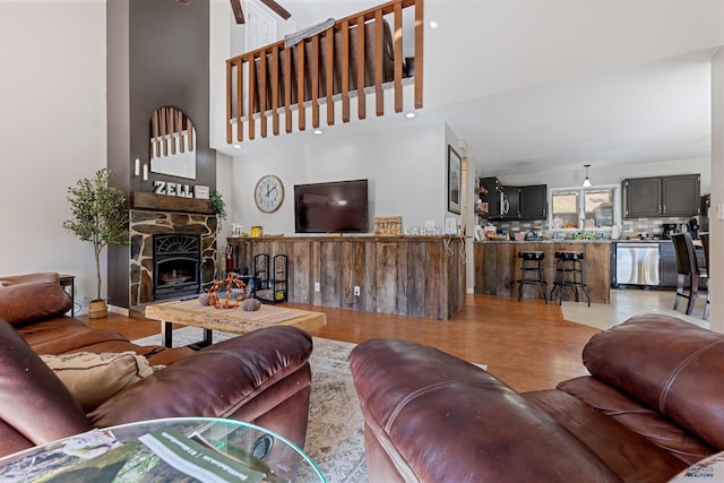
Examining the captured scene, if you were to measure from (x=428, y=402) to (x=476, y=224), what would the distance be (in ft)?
20.3

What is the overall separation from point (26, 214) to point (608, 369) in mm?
5602

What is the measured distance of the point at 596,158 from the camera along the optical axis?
6.35 metres

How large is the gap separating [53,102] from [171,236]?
2.09m

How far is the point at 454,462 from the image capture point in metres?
0.52

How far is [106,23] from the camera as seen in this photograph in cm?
446

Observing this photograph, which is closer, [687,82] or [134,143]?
[687,82]

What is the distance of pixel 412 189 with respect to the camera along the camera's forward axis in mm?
4469

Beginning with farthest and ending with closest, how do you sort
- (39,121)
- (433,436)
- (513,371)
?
(39,121) → (513,371) → (433,436)

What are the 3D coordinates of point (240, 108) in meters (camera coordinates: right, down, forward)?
(-1.41, -1.54, 3.74)

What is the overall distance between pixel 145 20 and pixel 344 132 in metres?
3.07

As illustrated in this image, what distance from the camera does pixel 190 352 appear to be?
174 cm

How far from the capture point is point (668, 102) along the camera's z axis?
3768 mm

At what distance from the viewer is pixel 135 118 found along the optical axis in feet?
14.1

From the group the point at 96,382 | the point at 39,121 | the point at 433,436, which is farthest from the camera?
the point at 39,121

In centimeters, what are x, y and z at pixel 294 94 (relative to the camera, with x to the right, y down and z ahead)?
(-76, -165, 364)

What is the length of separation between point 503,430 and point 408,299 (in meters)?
3.73

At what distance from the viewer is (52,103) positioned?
4016 millimetres

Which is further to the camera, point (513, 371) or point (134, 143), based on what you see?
point (134, 143)

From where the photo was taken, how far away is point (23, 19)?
379 centimetres

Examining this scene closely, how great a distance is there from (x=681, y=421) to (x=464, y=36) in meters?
3.83

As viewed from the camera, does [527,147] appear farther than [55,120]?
Yes

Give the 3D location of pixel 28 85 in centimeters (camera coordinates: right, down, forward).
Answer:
(-394, -185, 383)
